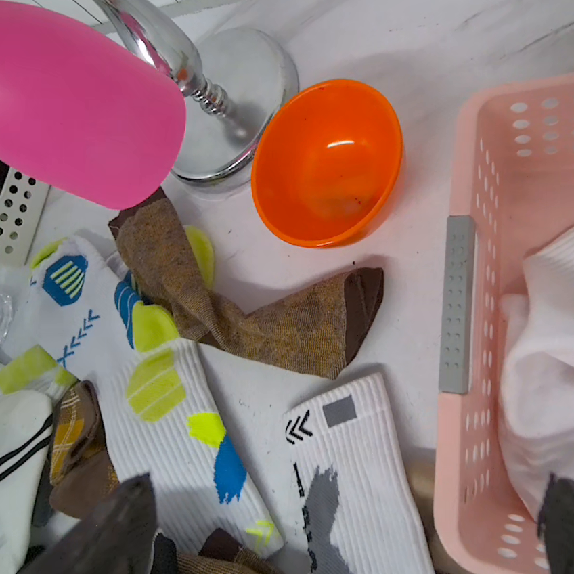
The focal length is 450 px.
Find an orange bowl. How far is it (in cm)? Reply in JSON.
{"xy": [327, 158], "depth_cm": 33.9}
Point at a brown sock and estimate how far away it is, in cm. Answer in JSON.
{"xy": [305, 334], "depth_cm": 31.0}
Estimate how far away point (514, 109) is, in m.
0.241
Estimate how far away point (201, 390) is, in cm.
35.1
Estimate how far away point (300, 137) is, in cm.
33.3
